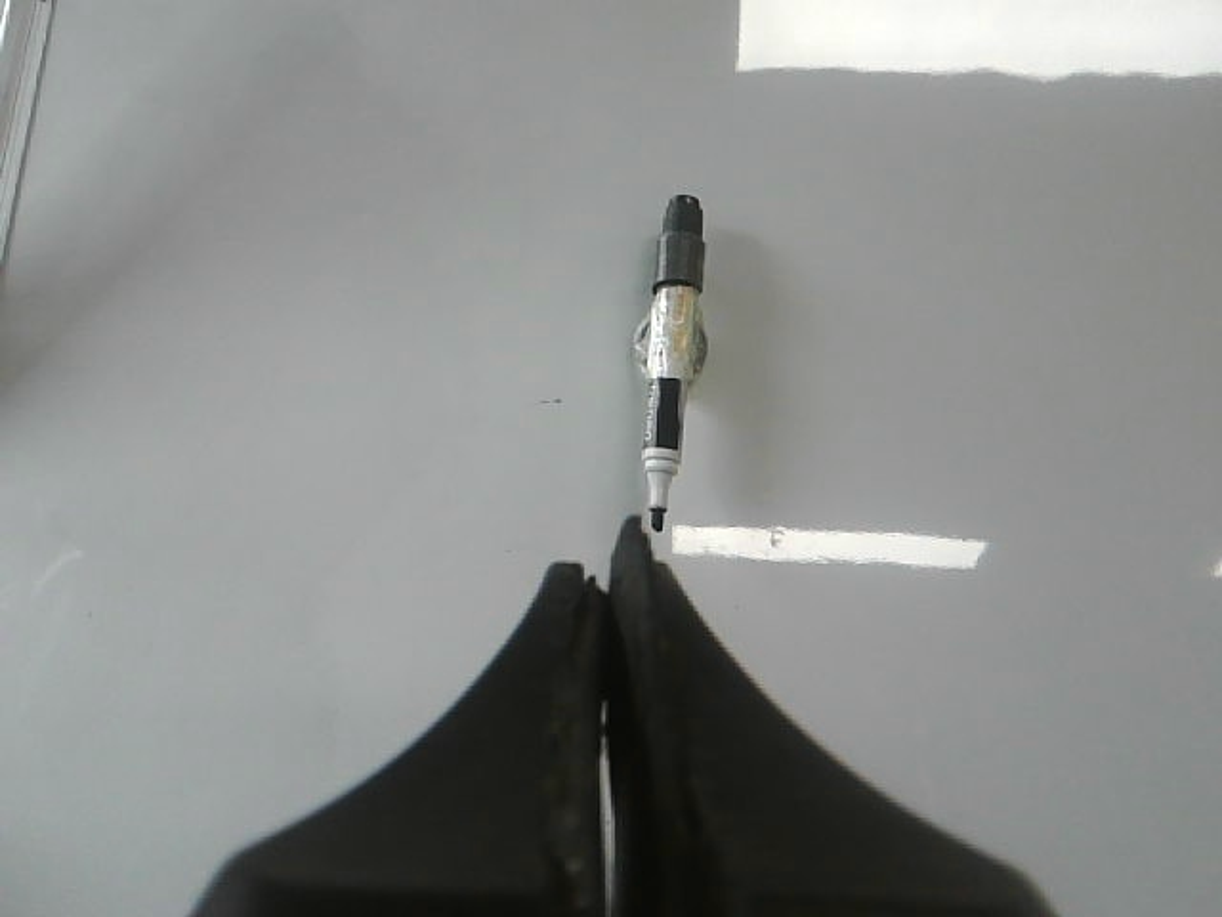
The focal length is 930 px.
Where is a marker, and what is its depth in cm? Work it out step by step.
Pixel: (669, 352)
Edges: (670, 201), (670, 490)
Size in the image = 490 - 201 = 289 px
Actual size: about 12.2 cm
Depth = focal length * actual size / size in the image = 930 * 12.2 / 289 = 39.3 cm
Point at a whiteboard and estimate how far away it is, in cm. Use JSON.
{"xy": [289, 383], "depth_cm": 38.8}
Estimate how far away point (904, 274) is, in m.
0.397
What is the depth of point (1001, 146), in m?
0.410
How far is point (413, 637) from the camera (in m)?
0.364
